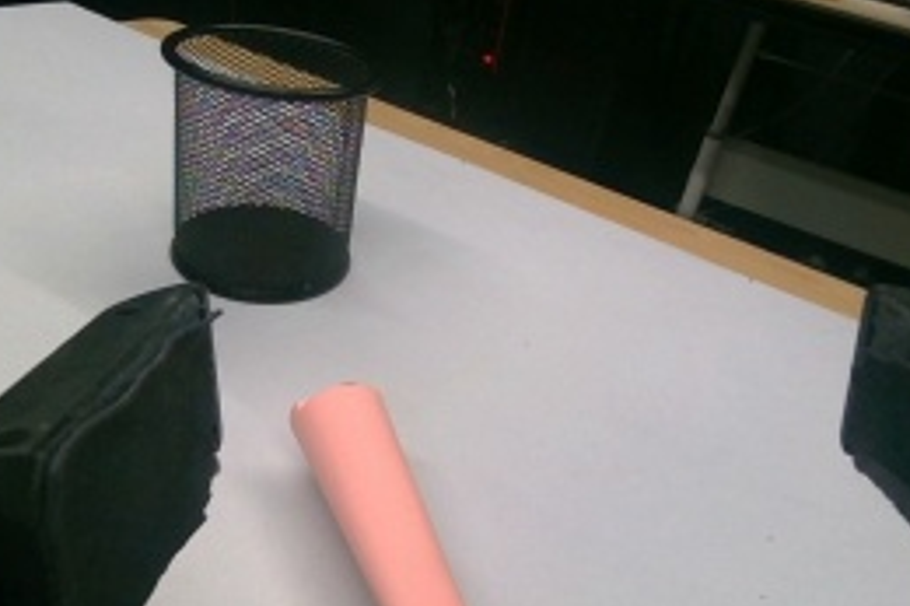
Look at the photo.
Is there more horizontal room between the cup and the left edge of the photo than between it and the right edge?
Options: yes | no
no
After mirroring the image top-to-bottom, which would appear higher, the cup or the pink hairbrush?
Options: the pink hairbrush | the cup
the pink hairbrush
